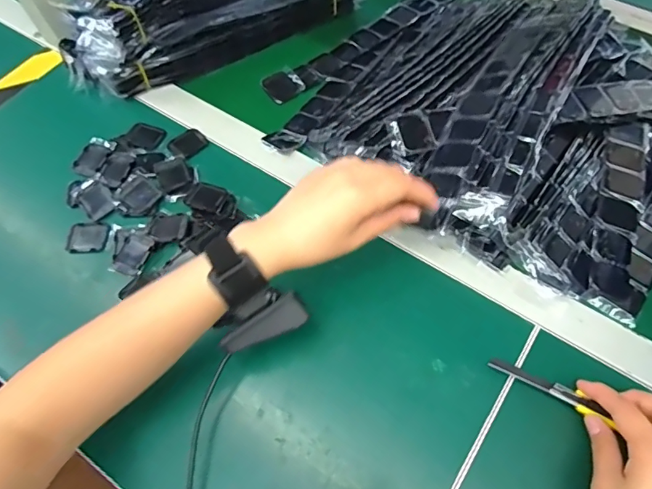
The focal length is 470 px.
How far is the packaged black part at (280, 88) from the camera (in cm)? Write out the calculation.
Edges: (266, 93), (298, 76)
Actual size ≈ 4.5 cm
Apparent size = √((298 − 266)² + (93 − 76)²) = 36 px
Depth = focal length × actual size / apparent size = 470 × 4.5 / 36 = 58.8 cm
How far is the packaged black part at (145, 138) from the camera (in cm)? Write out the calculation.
Edges: (127, 131), (161, 142)
Actual size ≈ 4.0 cm
Apparent size = √((161 − 127)² + (142 − 131)²) = 36 px
Depth = focal length × actual size / apparent size = 470 × 4.0 / 36 = 52.2 cm
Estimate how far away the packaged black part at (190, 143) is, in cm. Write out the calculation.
Edges: (171, 154), (202, 134)
Actual size ≈ 4.1 cm
Apparent size = √((202 − 171)² + (154 − 134)²) = 37 px
Depth = focal length × actual size / apparent size = 470 × 4.1 / 37 = 52.1 cm
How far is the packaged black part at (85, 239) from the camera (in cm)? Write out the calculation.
Edges: (67, 237), (108, 237)
Actual size ≈ 4.1 cm
Apparent size = 108 − 67 = 41 px
Depth = focal length × actual size / apparent size = 470 × 4.1 / 41 = 47.0 cm
